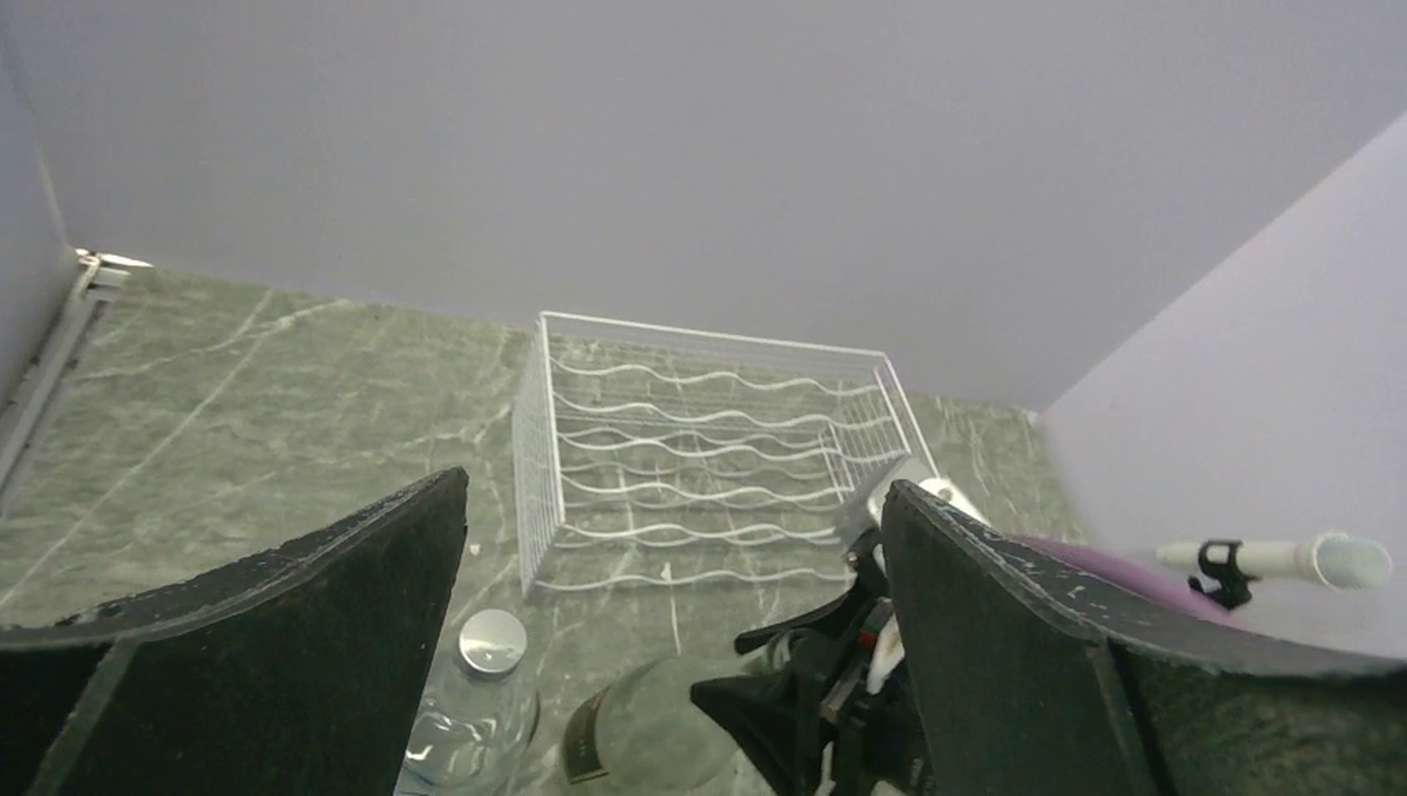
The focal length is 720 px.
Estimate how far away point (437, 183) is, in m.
0.650
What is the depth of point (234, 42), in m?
0.534
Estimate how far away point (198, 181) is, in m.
0.620
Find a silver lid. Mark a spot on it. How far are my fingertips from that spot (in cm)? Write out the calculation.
Where the fingertips would meet: at (672, 487), depth ≈ 14.9 cm
Silver lid: at (490, 630), depth ≈ 34.9 cm
Forward = object depth - fingertip depth = 34.9 - 14.9 = 20.0 cm
Right of the fingertips ≈ -9.7 cm
Down from the fingertips ≈ 9.4 cm
Distance = √(forward² + right² + down²) = √(20.0² + (-9.7)² + 9.4²) = 24.1 cm
